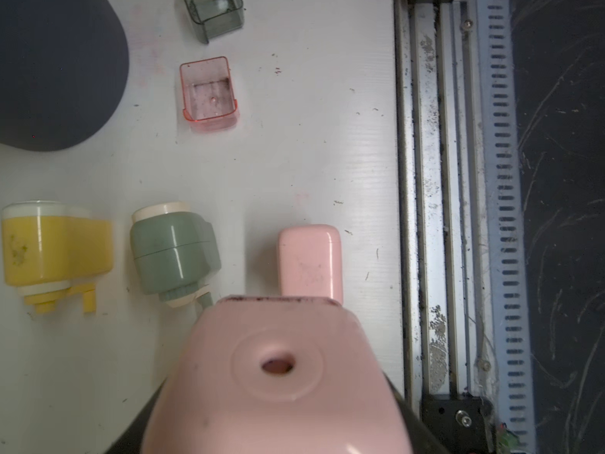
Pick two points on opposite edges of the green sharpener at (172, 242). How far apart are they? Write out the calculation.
Real size ~ 8.0 cm
Endpoints: (165, 203), (185, 304)
Apparent size = sqrt((185 - 165)**2 + (304 - 203)**2) = 103 px
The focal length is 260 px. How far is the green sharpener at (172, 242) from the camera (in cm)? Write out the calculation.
Depth = focal length * real size / apparent size = 260 * 8.0 / 103 = 20.2 cm
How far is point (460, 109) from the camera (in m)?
0.293
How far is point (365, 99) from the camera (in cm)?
29.5
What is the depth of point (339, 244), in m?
0.212
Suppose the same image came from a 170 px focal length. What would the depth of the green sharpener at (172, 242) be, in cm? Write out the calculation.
Depth = focal length * real size / apparent size = 170 * 8.0 / 103 = 13.2 cm
